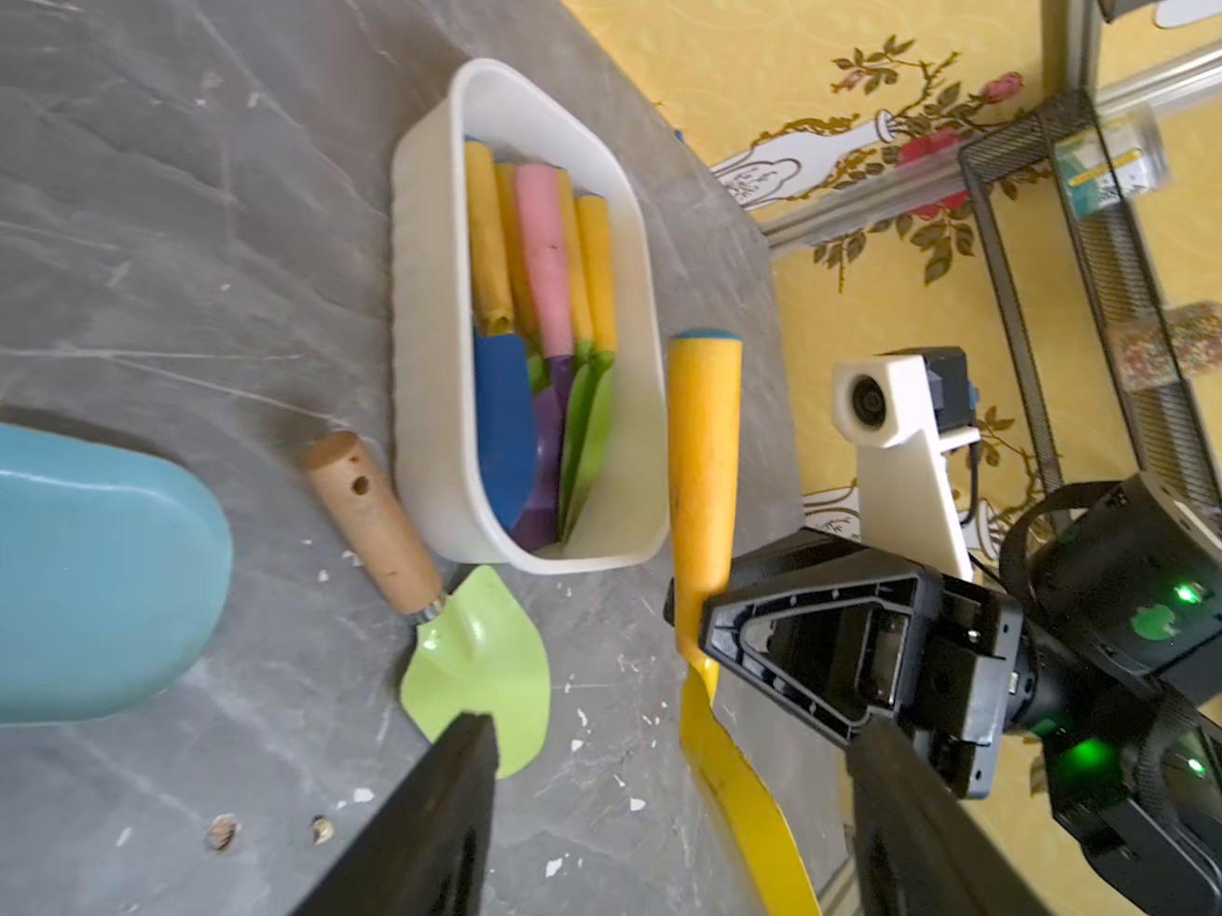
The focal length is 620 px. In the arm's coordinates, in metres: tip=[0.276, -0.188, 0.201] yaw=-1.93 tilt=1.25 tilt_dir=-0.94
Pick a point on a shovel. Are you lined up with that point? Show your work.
Shovel: pixel (19, 582)
Spot straight below the gripper: (104, 735)
Offset right in the picture ≈ -0.034 m
Offset up in the picture ≈ 0.037 m
Picture right, in the arm's axes = (cos(yaw), sin(yaw)) = (cos(-1.93), sin(-1.93)) = (-0.352, -0.936)
Picture up, in the arm's axes = (-sin(yaw), cos(yaw)) = (0.936, -0.352)
Move = offset right * picture right + offset up * picture up = -0.034 * (-0.352, -0.936) + 0.037 * (0.936, -0.352) = (0.047, 0.019) m
Goal = tip + move = (0.276, -0.188) + (0.047, 0.019) = (0.323, -0.169) m
Distance to move = sqrt(0.047^2 + 0.019^2) = 0.051 m
Lined up (within 0.02 m)? 0.051 >= 0.02, so no
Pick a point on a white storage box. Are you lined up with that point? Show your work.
White storage box: pixel (491, 108)
Spot straight below the gripper: (104, 735)
Offset right in the picture ≈ 0.069 m
Offset up in the picture ≈ 0.290 m
Picture right, in the arm's axes = (cos(yaw), sin(yaw)) = (cos(-1.93), sin(-1.93)) = (-0.352, -0.936)
Picture up, in the arm's axes = (-sin(yaw), cos(yaw)) = (0.936, -0.352)
Move = offset right * picture right + offset up * picture up = 0.069 * (-0.352, -0.936) + 0.290 * (0.936, -0.352) = (0.247, -0.167) m
Goal = tip + move = (0.276, -0.188) + (0.247, -0.167) = (0.523, -0.355) m
Distance to move = sqrt(0.247^2 + (-0.167)^2) = 0.298 m
Lined up (within 0.02 m)? 0.298 >= 0.02, so no
